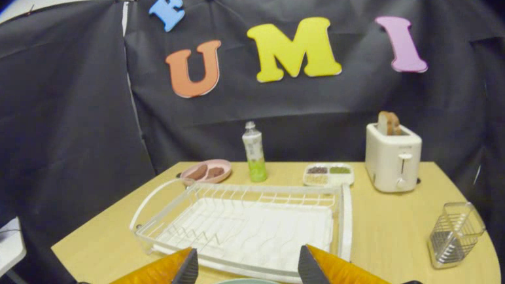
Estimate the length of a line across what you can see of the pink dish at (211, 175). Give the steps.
Actual size ≈ 20.6 cm
Edge pixels: (179, 174), (231, 169)
Size in pixels = sqrt((231 - 179)^2 + (174 - 169)^2) = 52 px
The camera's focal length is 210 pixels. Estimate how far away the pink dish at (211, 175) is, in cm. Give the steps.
Depth = focal length * actual size / size in pixels = 210 * 20.6 / 52 = 83.2 cm
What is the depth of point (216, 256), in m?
0.37
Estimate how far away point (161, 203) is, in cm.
63.0
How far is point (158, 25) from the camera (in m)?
0.78
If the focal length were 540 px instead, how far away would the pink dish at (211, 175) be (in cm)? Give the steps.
Depth = focal length * actual size / size in pixels = 540 * 20.6 / 52 = 213.9 cm
